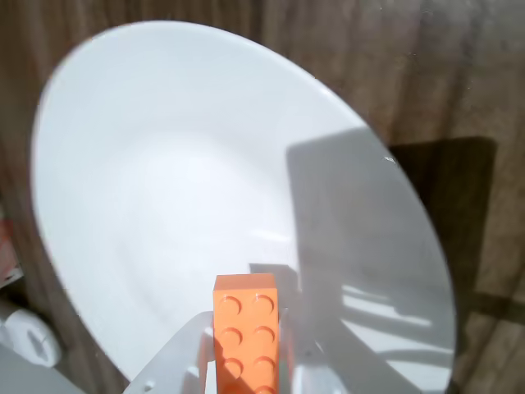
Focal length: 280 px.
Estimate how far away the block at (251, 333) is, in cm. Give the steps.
Physical size ~ 2.0 cm
Endpoints: (213, 333), (277, 333)
Apparent size = 277 - 213 = 64 px
Distance from the camera = focal length * physical size / apparent size = 280 * 2.0 / 64 = 8.8 cm
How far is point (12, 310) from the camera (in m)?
0.26
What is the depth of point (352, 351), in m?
0.10
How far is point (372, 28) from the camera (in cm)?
7.8
